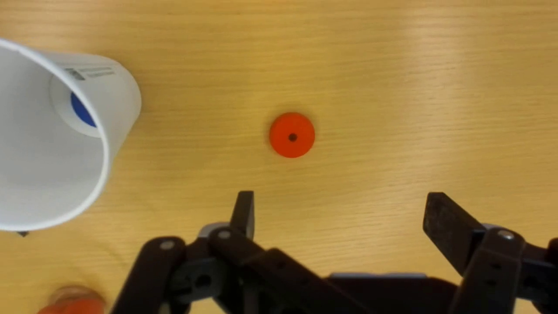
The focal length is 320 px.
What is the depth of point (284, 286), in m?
0.08
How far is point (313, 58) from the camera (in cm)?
24.4
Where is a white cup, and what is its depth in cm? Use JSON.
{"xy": [49, 81], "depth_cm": 22.8}
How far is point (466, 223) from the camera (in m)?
0.13
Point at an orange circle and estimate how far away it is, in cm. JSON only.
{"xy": [291, 131], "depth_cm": 25.5}
